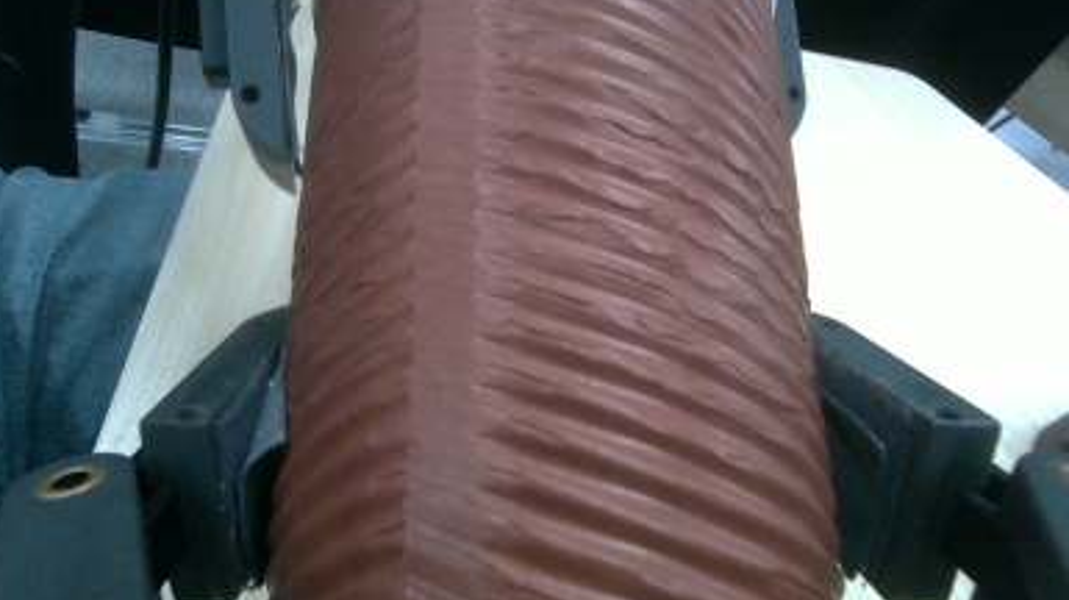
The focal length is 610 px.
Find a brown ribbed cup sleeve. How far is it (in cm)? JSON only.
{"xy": [556, 473], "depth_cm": 5.0}
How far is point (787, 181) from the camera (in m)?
0.074
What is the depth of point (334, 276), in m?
0.064
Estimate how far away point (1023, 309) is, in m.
0.315
